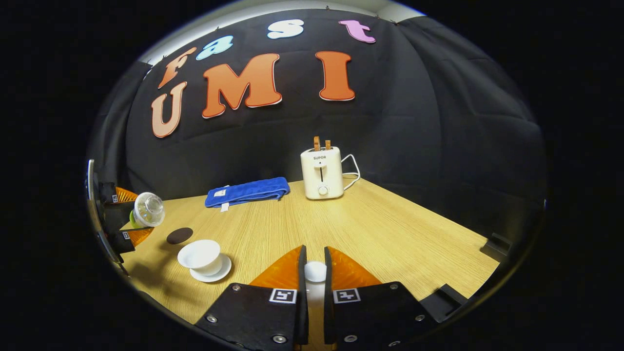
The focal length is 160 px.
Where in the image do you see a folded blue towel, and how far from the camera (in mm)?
(247, 192), 571 mm

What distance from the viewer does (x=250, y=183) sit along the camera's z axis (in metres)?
0.669

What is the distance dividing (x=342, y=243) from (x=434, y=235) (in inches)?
7.17

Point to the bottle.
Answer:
(148, 209)

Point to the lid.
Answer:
(315, 272)

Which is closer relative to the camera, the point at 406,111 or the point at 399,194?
the point at 406,111

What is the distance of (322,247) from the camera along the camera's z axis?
0.835 ft

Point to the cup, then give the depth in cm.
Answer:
(200, 256), 16.3 cm

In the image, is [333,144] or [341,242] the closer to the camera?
[341,242]

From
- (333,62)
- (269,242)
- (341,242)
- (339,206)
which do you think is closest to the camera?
(341,242)

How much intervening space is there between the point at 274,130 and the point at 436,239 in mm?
682

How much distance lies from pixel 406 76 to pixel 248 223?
96.6 cm

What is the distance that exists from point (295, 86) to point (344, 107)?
241 millimetres

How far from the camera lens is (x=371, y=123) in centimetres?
66.2

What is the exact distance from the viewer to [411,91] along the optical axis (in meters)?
0.517

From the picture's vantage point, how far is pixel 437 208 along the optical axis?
612 millimetres

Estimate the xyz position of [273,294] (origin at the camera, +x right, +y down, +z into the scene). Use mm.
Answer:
(-21, 71, 62)

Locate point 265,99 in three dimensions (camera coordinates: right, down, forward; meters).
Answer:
(-0.200, -0.389, 0.563)

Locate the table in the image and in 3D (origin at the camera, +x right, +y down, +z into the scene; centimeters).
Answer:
(390,229), at (15.5, 11.2, 27.1)

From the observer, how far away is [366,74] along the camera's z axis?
54.9 cm

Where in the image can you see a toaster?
(321, 173)

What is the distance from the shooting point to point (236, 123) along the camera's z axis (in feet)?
1.909

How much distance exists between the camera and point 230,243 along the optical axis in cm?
27.8
